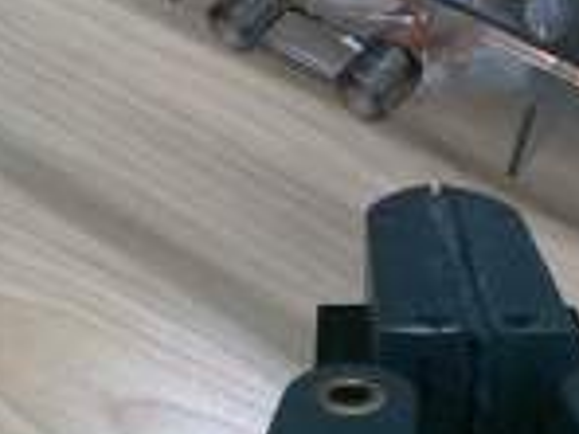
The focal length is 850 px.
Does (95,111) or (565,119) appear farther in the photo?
(95,111)

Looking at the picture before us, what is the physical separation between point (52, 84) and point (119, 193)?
4.4cm

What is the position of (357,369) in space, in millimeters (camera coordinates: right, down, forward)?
(6, 14, 76)

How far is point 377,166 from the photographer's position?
0.22m

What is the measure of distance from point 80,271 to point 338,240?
0.06 metres

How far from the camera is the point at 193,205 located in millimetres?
212

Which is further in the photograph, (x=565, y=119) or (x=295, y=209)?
(x=295, y=209)

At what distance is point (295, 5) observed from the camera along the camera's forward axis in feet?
0.45

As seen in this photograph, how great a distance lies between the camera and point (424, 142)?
0.734ft

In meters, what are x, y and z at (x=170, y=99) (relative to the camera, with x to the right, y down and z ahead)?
(-0.032, -0.032, 0.234)

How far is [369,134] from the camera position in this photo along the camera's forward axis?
0.23m

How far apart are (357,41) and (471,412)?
7.1 cm

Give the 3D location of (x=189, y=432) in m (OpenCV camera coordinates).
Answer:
(-0.020, 0.044, 0.178)

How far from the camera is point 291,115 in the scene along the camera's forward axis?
23.0cm

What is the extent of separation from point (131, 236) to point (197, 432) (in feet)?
0.17

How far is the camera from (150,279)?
20.0 centimetres

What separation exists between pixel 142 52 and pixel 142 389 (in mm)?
103

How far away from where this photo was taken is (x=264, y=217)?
21.0 centimetres

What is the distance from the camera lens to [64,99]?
0.23 meters

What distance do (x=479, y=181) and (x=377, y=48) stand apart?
97mm
